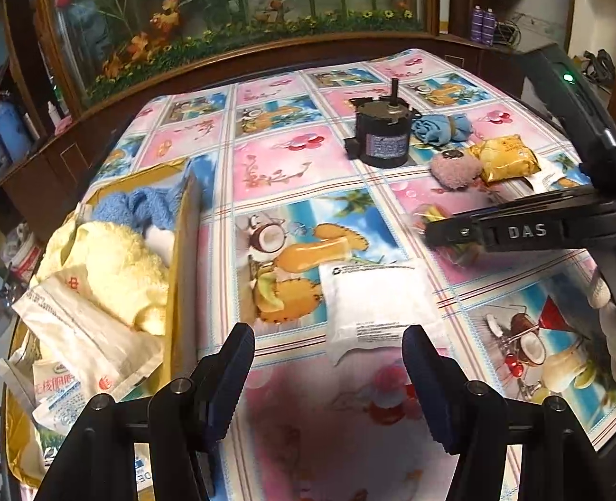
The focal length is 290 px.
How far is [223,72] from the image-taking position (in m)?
1.068

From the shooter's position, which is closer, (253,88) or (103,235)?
(103,235)

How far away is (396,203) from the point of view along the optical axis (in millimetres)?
250

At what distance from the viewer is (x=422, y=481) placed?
0.360 feet

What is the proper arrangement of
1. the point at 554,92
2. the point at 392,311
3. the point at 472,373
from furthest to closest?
the point at 392,311
the point at 472,373
the point at 554,92

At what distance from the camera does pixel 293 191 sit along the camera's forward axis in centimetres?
27.7

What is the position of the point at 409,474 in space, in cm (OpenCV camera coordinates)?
(5.1, 11.8, 11.4)

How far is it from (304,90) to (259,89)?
3.96 inches

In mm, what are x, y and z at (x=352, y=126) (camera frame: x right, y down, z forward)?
(57, -163, 356)

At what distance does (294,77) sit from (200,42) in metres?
0.858

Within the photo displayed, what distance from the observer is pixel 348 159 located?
0.992ft

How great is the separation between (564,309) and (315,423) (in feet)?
0.651

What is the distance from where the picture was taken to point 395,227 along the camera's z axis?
23.1 cm

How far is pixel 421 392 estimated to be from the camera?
0.080m

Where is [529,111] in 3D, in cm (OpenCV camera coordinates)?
(35.3, -23.1, 33.4)

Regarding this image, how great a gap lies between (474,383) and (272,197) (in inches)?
9.42

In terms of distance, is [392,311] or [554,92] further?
[392,311]

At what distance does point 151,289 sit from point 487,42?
5.542 feet

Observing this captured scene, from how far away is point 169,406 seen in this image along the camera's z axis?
6.4cm

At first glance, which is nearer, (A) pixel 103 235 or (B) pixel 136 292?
(B) pixel 136 292

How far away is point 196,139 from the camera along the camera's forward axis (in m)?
0.394

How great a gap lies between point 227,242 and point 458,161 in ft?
0.736

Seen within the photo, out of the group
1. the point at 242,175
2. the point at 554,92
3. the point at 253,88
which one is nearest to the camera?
the point at 554,92
